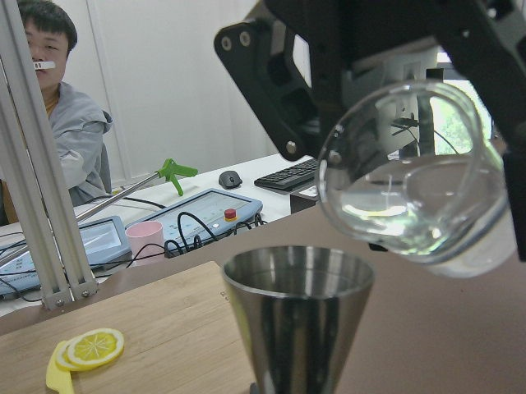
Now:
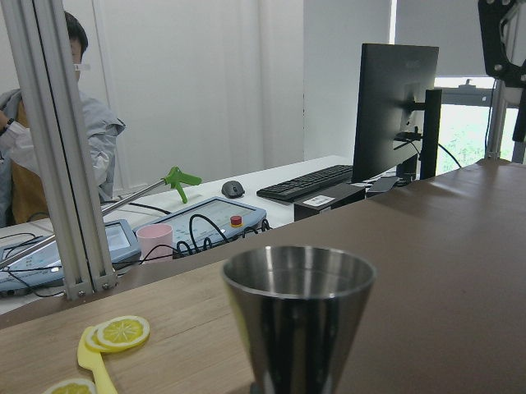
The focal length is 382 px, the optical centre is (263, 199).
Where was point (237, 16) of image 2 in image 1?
out of view
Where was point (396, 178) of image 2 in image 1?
[398, 163]
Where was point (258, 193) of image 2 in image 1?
[255, 182]
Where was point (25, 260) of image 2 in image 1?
[16, 263]
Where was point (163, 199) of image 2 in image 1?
[158, 192]
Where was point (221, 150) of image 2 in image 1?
[223, 137]
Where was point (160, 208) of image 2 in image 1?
[155, 202]
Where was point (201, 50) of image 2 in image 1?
[198, 34]
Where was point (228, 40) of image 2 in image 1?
[225, 23]
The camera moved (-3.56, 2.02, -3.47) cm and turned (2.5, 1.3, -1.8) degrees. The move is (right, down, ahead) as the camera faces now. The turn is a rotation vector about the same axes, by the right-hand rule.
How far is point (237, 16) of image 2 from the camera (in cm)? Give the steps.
Match in image 1: out of view, so can't triangulate
Estimated depth ≈ 249.6 cm
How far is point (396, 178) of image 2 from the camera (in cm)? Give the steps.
Match in image 1: (398, 163)
Lens distortion: small
Corrected for the turn = (398, 163) rotated by (-2.5, -1.3, 1.8) degrees = (389, 184)
Parallax in x = 389 - 396 = -7 px, too small to triangulate
Estimated depth ≈ 121.2 cm
